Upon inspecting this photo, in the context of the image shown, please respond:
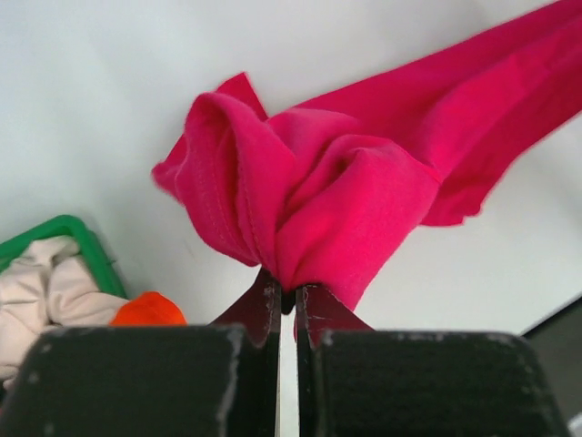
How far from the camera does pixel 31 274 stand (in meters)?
0.34

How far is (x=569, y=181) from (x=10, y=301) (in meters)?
0.68

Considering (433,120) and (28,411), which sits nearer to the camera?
(28,411)

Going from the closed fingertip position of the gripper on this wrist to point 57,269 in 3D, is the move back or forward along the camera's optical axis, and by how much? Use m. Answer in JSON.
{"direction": "forward", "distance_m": 0.205}

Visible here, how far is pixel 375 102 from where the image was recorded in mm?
446

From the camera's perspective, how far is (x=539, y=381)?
32 millimetres

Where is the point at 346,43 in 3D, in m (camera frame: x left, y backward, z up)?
(-0.069, -0.469, 0.236)

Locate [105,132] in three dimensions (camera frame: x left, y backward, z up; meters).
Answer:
(0.232, -0.432, 0.109)

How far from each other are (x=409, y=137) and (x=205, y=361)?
1.413ft

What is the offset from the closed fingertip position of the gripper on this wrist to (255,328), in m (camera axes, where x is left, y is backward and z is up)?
(0.006, 0.072, -0.006)

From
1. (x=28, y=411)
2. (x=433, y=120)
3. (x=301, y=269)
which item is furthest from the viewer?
(x=433, y=120)

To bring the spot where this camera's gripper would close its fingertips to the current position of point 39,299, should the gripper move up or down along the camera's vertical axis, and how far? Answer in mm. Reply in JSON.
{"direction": "down", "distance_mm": 57}

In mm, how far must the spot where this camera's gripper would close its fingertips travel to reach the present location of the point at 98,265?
300

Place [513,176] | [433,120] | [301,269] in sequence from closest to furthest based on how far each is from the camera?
[301,269] < [433,120] < [513,176]

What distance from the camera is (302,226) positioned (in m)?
0.13

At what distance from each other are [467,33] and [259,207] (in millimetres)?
506

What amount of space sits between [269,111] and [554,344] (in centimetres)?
48.5

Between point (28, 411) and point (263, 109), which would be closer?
point (28, 411)

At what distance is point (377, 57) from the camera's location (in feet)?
1.55

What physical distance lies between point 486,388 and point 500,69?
19.86 inches

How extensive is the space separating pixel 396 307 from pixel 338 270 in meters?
0.36

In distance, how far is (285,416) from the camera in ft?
1.42

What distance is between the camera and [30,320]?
33.1cm

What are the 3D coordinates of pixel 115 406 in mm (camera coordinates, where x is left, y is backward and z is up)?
(15, -31, -16)

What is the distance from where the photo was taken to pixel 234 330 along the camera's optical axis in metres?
0.04

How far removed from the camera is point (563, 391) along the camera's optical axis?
46.5 centimetres
